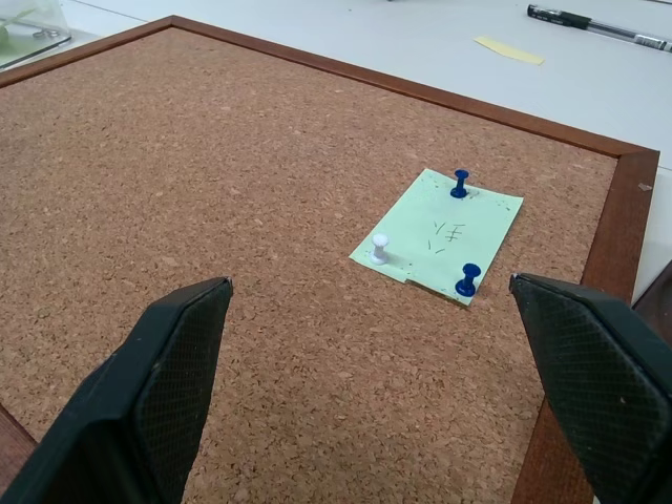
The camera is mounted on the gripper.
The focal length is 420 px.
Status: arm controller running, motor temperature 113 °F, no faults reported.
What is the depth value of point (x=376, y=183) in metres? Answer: The camera is separated from point (x=376, y=183) by 0.205 m.
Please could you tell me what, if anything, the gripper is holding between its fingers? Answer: The gripper isn't holding anything between its fingers.
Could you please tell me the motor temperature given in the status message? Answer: It is 113 °F.
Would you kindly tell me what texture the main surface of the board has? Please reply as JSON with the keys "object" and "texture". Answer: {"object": "board", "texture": "speckled, grainy cork"}
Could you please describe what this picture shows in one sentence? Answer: A robot gripper's two dark fingers are over a wood-framed cork board, where a pale green note is held by blue and white pushpins, with a pen and a yellow slip of paper on the white surface behind.
